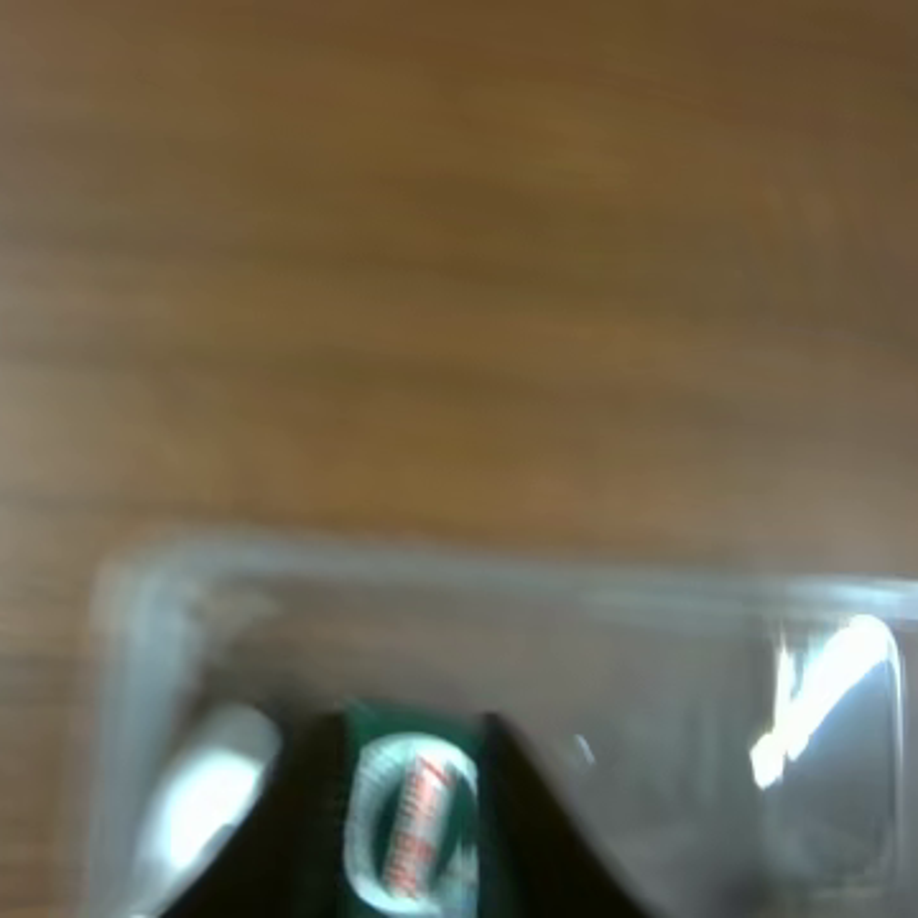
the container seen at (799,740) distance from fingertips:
30 cm
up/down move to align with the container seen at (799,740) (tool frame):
18 cm down
